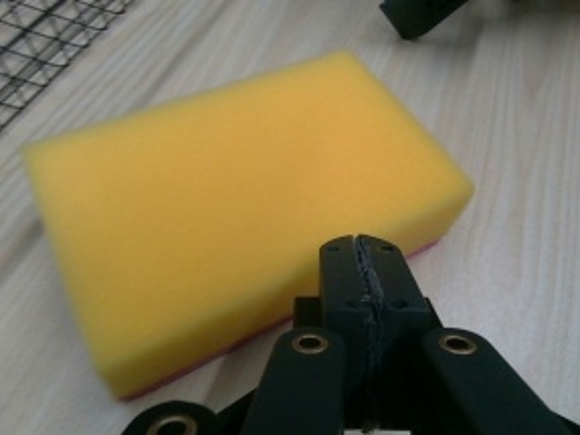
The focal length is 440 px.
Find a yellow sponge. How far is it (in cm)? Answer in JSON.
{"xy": [197, 195], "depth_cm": 11.7}
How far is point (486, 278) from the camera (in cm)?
14.9
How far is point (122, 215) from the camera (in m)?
0.112
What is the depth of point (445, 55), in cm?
21.0
